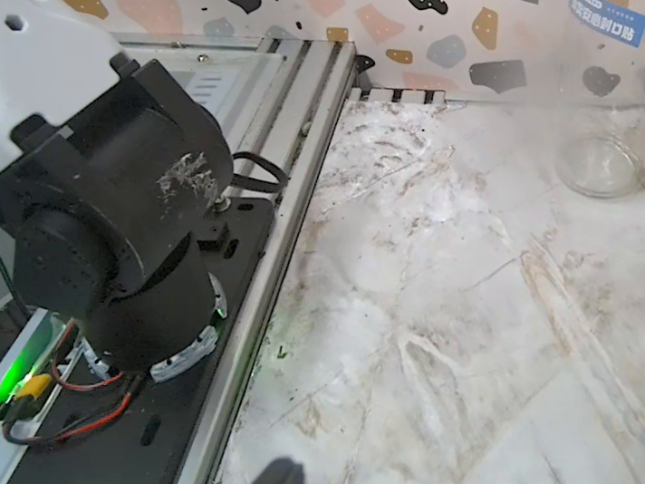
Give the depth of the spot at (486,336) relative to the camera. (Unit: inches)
14.2
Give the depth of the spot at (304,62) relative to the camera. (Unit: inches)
23.0
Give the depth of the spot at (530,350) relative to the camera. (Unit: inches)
13.7
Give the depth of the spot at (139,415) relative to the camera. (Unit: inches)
14.3
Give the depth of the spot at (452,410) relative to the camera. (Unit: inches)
13.3
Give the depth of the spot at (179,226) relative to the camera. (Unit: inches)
11.6
